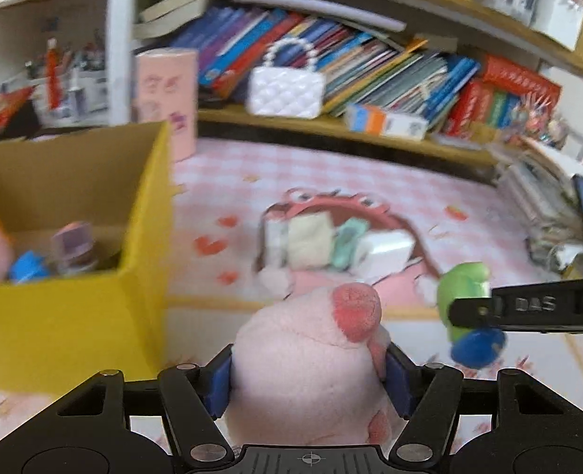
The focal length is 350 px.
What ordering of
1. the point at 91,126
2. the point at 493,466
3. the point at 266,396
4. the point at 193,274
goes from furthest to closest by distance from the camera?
the point at 91,126 > the point at 193,274 > the point at 266,396 > the point at 493,466

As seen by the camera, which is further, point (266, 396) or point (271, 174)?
point (271, 174)

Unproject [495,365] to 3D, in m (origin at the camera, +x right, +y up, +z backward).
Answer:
(0.188, -0.116, -0.270)

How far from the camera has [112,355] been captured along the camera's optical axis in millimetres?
179

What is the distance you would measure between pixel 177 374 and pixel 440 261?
36.1 cm

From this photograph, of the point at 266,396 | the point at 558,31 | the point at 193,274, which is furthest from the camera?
the point at 558,31

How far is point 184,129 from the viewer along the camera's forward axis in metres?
0.48

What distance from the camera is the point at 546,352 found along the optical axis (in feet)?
0.94

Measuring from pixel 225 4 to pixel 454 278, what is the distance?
0.59m

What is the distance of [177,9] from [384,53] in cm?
37.7

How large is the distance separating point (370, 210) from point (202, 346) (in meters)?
0.29

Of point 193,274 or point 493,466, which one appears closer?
point 493,466

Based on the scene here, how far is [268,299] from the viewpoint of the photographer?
306 millimetres

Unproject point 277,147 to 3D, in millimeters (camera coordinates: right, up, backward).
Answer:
(-25, 151, -580)

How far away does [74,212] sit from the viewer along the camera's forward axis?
1.101 feet

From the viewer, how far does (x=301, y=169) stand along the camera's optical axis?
1.714ft

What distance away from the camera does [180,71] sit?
0.42 metres

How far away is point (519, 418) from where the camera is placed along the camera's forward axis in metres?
0.06

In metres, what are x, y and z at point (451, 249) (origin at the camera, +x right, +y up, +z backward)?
(0.201, -0.014, -0.412)

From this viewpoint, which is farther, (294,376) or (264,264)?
(264,264)

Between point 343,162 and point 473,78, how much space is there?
0.34 metres

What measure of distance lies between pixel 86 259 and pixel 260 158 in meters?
0.33

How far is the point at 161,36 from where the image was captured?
531 mm
